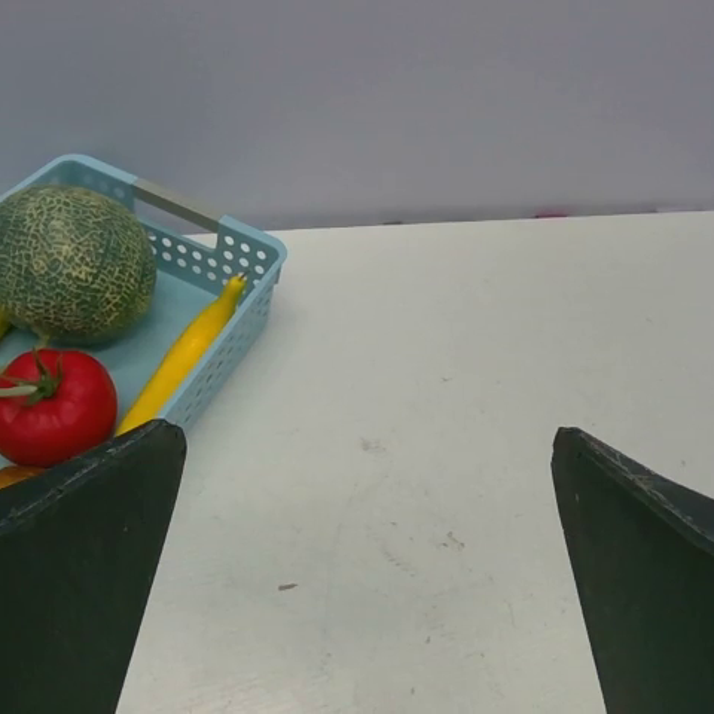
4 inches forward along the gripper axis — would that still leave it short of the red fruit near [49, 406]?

yes

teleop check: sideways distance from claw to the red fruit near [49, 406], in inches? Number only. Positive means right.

-8.3

